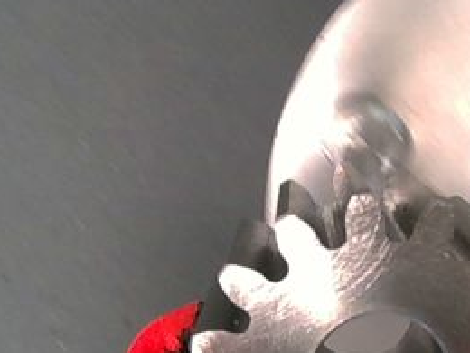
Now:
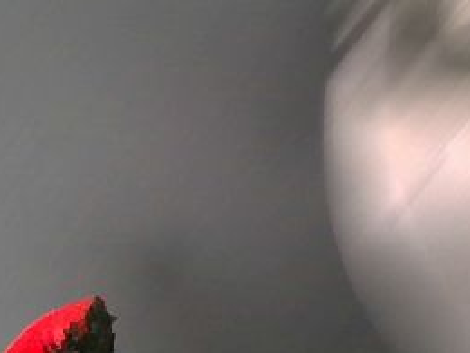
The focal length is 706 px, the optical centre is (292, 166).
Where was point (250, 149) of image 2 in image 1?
[165, 295]
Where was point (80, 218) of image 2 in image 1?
out of view
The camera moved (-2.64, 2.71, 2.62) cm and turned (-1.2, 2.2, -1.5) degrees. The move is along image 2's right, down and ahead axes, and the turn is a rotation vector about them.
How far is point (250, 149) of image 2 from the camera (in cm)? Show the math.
Same point in image 1: (165, 295)
Lens distortion: small
Without the rotation = (165, 295) rotated by (1.2, -2.2, 1.5) degrees = (134, 277)
Disparity in y = 277 - 149 = 128 px
Pixels from centre = 277 - 166 = 111 px
Depth = (focal length * move down - pixels from centre * move ahead) / disparity = (706 * 2.71 - 111 * 2.62) / 128 = (1913.26 - 290.82) / 128 = 1622.44 / 128 = 12.7 cm
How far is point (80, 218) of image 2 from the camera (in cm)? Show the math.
Same point in image 1: out of view, so can't triangulate
Depth by eye: about 12.7 cm
